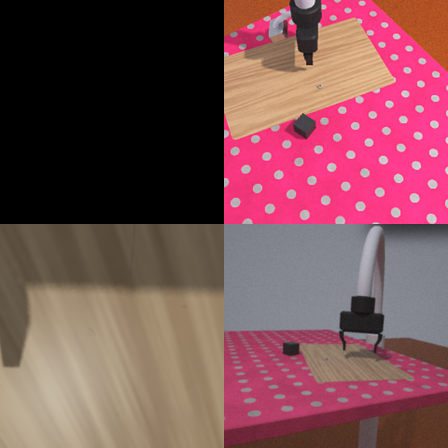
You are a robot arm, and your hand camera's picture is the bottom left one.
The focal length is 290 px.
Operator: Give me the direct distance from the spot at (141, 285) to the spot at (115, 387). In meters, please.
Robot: That's roughly 0.041m.
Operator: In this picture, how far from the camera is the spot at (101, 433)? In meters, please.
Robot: Estimated at 0.121m.
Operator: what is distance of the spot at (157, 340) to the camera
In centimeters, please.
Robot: 10.3cm.
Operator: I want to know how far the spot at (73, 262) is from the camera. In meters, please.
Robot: The camera is 0.093m from the spot at (73, 262).
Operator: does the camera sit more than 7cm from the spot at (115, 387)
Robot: yes
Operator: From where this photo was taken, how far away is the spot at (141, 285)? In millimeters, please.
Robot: 95mm, roughly.
